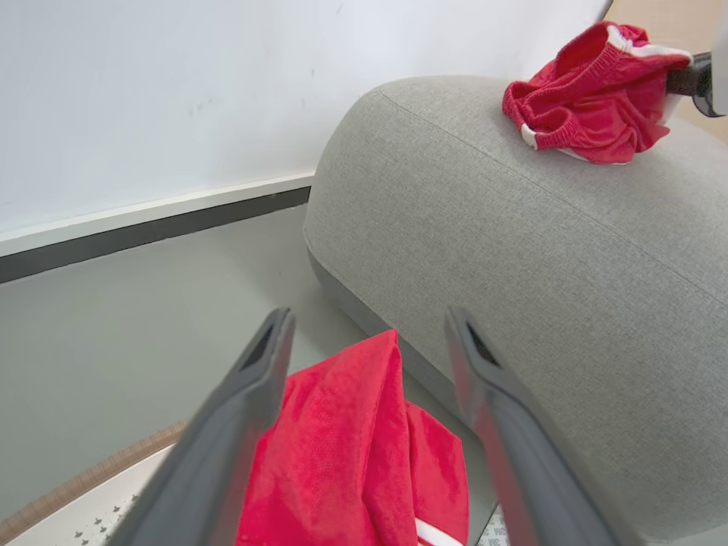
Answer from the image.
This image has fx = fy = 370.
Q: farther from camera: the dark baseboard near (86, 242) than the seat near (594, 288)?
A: Yes.
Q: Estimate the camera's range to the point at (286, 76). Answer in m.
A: The depth is 0.591 meters.
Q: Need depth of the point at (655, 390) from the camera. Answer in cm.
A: 28.6 centimeters from the camera.
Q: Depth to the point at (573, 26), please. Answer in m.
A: That's 1.237 meters.
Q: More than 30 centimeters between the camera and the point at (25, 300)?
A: Yes.
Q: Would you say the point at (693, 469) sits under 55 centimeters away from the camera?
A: Yes.
